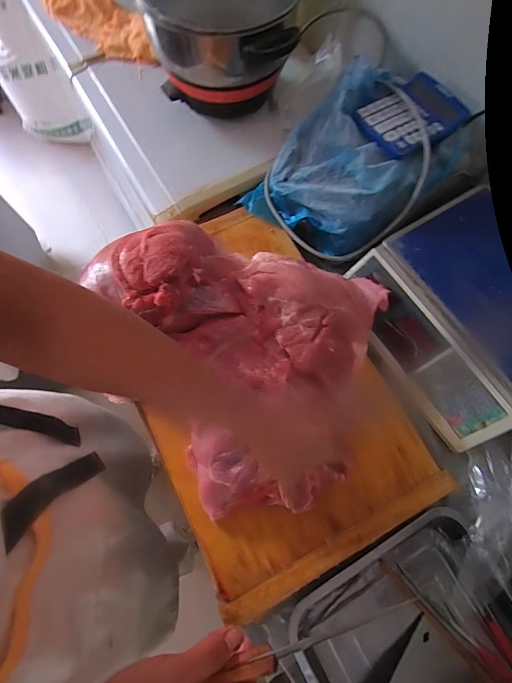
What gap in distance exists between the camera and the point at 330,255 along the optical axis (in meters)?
0.613

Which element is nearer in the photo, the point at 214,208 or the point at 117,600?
the point at 117,600

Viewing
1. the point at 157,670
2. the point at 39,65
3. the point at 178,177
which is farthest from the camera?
the point at 39,65

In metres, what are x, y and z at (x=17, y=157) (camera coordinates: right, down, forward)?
(-1.349, -1.037, 1.952)

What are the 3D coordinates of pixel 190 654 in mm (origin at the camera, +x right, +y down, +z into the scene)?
(-54, 258, 285)

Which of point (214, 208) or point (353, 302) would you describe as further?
point (214, 208)

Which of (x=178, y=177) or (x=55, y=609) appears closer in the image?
(x=55, y=609)

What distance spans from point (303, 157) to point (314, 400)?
431 mm

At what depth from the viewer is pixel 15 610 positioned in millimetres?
307

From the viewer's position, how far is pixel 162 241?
0.482m

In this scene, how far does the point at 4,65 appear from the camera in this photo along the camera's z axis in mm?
1534

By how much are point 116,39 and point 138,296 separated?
2.541 feet

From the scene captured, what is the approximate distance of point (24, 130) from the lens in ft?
6.052

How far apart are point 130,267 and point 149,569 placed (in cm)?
52.3

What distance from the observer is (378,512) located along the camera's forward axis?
48.3cm

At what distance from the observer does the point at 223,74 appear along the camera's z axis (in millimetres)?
649

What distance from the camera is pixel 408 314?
548 millimetres

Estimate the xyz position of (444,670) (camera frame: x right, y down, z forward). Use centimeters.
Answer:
(25.1, 43.8, 46.0)

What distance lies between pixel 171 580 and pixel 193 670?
48.1cm

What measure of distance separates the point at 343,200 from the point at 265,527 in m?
0.514

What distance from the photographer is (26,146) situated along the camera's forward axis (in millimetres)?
1909

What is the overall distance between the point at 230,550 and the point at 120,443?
34.1 centimetres

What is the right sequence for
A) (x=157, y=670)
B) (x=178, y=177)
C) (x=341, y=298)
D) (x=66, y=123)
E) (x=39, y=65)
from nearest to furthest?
(x=157, y=670) < (x=341, y=298) < (x=178, y=177) < (x=39, y=65) < (x=66, y=123)
